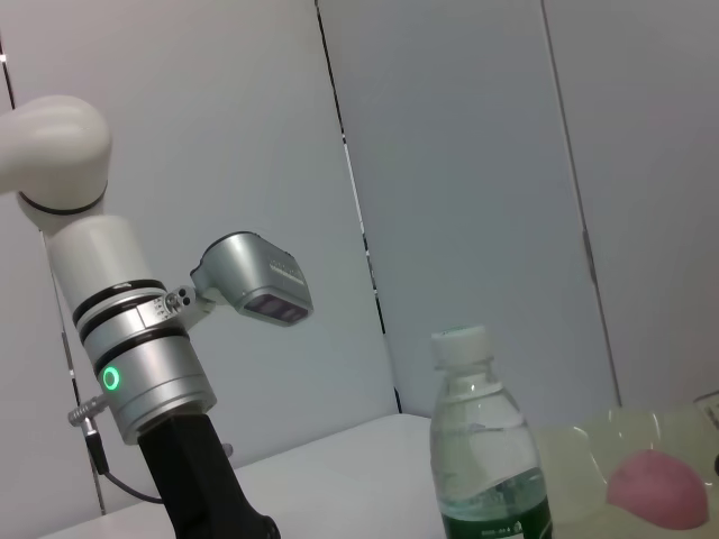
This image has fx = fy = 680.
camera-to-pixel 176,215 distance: 0.850 m
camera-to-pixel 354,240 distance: 0.959 m
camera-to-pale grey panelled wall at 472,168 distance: 0.729 m
